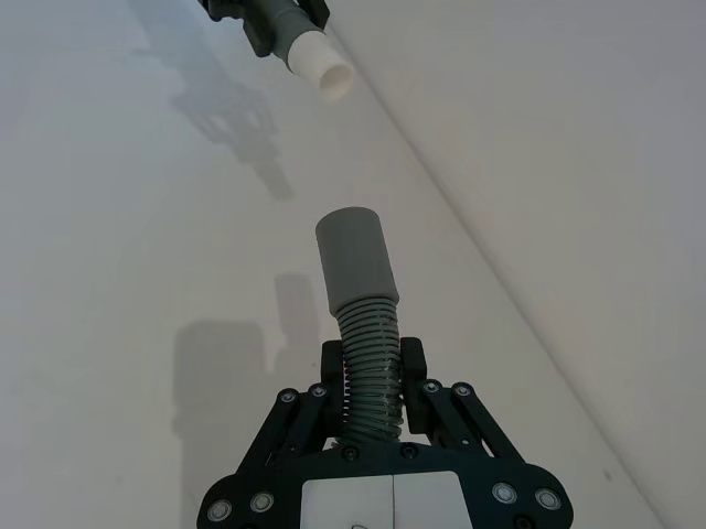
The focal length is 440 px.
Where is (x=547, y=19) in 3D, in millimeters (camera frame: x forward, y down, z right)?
(402, -230, 180)

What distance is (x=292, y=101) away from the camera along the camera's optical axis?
1.481 feet

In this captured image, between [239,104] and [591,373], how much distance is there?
1.479ft

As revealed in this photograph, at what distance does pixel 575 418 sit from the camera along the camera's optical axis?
1.349 feet

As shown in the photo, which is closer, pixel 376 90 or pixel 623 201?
pixel 623 201

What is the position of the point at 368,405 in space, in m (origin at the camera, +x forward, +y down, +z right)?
(0.148, 0.048, 0.005)

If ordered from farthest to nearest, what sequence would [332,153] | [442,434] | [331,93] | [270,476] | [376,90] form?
[376,90], [332,153], [331,93], [442,434], [270,476]

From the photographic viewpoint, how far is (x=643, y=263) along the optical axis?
39.3 centimetres

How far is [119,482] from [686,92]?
1.548 feet

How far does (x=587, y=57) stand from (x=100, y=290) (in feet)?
1.43

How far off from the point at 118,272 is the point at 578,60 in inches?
16.59

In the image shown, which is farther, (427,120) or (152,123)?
(427,120)

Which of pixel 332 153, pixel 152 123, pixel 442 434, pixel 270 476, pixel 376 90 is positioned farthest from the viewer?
pixel 376 90

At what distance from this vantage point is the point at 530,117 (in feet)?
1.43

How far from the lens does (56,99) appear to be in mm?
326

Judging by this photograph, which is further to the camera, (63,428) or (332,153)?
(332,153)

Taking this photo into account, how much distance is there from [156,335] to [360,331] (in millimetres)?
175

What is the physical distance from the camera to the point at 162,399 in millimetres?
252

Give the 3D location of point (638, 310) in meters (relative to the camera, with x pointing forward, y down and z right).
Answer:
(0.406, 0.043, 0.267)

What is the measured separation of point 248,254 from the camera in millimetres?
336

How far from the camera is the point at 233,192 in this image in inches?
14.12

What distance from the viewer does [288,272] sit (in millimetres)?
344

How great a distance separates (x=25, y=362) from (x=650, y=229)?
473mm
